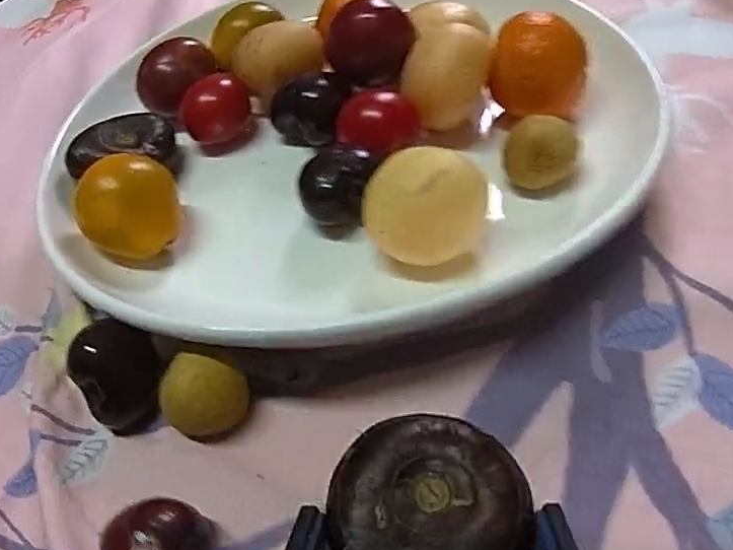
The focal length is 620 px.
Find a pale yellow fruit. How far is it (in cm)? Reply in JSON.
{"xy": [429, 195], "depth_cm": 17.4}
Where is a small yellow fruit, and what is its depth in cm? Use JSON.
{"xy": [203, 396], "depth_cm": 16.4}
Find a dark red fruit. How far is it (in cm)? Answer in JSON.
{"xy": [372, 35], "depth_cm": 22.1}
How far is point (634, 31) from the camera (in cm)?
30.2
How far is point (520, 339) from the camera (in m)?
0.19
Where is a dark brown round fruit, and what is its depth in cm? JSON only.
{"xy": [429, 506], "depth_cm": 11.3}
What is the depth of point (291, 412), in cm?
18.2
